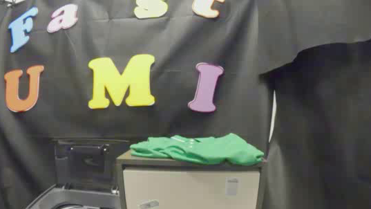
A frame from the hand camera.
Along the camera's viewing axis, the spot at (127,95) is 119.1 cm out.
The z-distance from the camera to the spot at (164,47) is 121.3 cm.
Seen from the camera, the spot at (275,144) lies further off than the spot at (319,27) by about 41.8 cm.
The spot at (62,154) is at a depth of 86.4 cm.
